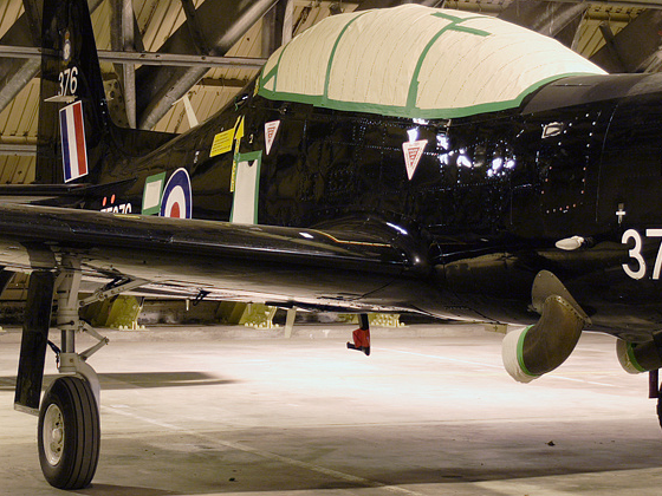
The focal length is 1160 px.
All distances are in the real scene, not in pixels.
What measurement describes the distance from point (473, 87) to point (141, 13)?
1042 centimetres

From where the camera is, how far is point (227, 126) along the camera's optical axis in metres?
7.86

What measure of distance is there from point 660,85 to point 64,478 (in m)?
3.53

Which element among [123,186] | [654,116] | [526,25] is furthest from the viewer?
[526,25]

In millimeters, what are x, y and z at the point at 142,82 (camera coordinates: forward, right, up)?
(15462, -2513, 2218)

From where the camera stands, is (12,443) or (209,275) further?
(12,443)

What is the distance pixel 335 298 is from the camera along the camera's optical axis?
6596 mm

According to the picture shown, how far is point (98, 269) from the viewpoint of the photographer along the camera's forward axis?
6397 mm

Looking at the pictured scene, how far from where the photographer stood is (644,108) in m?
5.26

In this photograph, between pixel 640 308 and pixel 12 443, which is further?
pixel 12 443

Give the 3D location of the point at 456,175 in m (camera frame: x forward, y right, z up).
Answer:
(6.15, 0.67, 0.39)

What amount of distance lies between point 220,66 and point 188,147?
678 cm

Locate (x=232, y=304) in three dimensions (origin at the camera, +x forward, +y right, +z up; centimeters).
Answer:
(1911, -162, -92)

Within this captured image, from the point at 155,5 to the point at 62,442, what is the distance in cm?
1064

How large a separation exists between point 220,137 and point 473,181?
2443 mm

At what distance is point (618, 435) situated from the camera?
811cm

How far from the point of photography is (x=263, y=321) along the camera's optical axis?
61.1 ft

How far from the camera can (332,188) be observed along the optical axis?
22.7 feet

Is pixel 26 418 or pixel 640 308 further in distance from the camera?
pixel 26 418

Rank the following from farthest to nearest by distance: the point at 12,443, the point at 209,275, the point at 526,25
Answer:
the point at 526,25, the point at 12,443, the point at 209,275

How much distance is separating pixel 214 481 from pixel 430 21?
2862mm

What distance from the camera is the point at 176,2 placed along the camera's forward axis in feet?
51.8

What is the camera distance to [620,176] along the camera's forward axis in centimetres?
524
